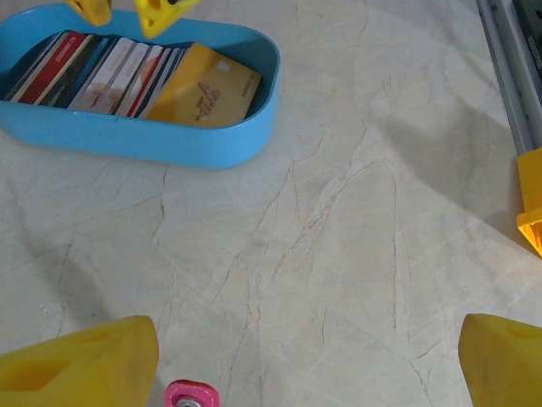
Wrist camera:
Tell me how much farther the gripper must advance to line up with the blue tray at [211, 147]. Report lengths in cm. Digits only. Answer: 14.5
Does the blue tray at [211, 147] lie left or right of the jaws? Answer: left
